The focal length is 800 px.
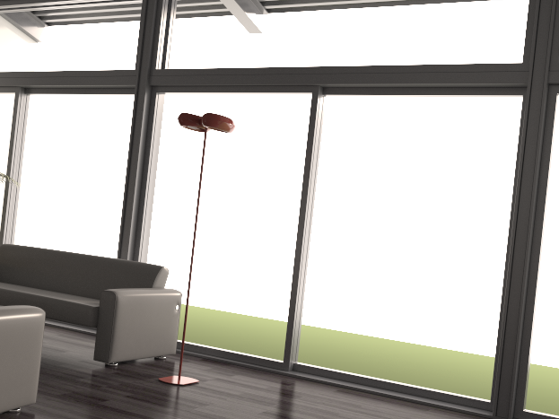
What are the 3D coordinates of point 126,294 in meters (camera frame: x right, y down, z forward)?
(-1.08, 0.60, 5.56)

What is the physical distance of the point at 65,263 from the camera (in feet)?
21.4

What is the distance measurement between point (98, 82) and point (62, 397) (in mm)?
3528

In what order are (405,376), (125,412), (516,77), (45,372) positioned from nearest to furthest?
1. (125,412)
2. (45,372)
3. (516,77)
4. (405,376)

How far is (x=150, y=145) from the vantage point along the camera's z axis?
270 inches

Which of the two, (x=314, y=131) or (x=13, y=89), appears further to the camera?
(x=13, y=89)

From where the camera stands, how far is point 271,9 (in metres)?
8.55

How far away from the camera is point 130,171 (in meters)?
6.85

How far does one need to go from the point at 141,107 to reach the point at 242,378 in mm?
2579

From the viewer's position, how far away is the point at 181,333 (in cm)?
766

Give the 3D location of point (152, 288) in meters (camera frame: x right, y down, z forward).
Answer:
(-0.96, 0.60, 5.94)

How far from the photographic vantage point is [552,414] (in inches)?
225

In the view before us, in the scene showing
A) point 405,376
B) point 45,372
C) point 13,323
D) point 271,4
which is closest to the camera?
point 13,323

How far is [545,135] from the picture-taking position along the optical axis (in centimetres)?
536

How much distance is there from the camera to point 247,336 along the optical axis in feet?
26.1

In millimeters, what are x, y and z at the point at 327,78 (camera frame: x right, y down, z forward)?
(361, -987, 6062)

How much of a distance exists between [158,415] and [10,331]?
0.97 metres

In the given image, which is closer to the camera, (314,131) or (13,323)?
(13,323)

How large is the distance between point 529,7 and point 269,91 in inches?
78.8

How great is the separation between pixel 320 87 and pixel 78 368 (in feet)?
9.08

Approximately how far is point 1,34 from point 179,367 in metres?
5.93

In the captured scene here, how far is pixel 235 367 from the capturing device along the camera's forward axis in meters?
6.09

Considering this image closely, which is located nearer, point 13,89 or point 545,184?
point 545,184
